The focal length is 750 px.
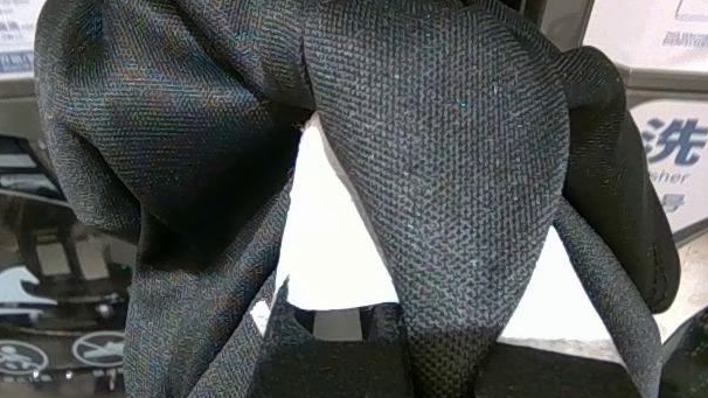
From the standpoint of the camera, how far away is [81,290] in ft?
1.83

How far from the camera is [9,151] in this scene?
0.42 m

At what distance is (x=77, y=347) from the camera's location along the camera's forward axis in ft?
2.03

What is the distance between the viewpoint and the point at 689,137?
15.95 inches

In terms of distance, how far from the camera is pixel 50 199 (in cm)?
46.2

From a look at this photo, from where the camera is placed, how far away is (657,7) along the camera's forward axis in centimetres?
33.7

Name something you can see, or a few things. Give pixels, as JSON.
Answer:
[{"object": "black clothes", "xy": [338, 96]}]

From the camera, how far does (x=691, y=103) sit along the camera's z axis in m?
0.38
